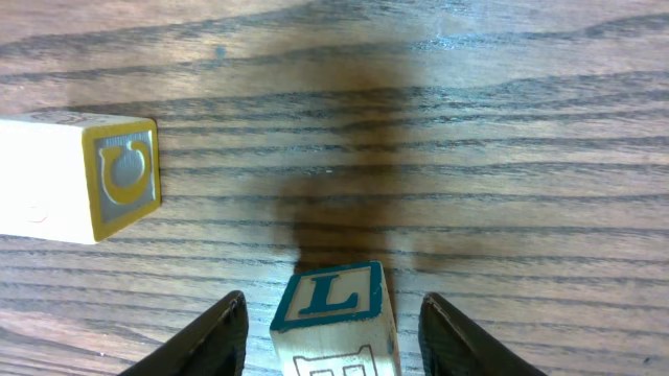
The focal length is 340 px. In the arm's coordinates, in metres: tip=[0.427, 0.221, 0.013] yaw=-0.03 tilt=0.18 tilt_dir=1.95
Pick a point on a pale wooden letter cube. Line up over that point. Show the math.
Pale wooden letter cube: at (79, 186)
Going straight down, the gripper lands at: (330, 310)
Gap right in the picture ≈ -0.059 m
Gap up in the picture ≈ 0.037 m
Picture right, in the arm's axes = (cos(yaw), sin(yaw)) = (cos(-0.03), sin(-0.03)) = (1.000, -0.030)
Picture up, in the arm's axes = (-sin(yaw), cos(yaw)) = (0.030, 1.000)
Move = gap right × picture right + gap up × picture up = -0.059 × (1.000, -0.030) + 0.037 × (0.030, 1.000) = (-0.058, 0.039) m
Target = tip + move = (0.427, 0.221) + (-0.058, 0.039) = (0.369, 0.260) m
Distance to move = √((-0.058)² + 0.039²) = 0.070 m
Lined up before moving (within 0.02 m)? 0.070 ≥ 0.02, so no
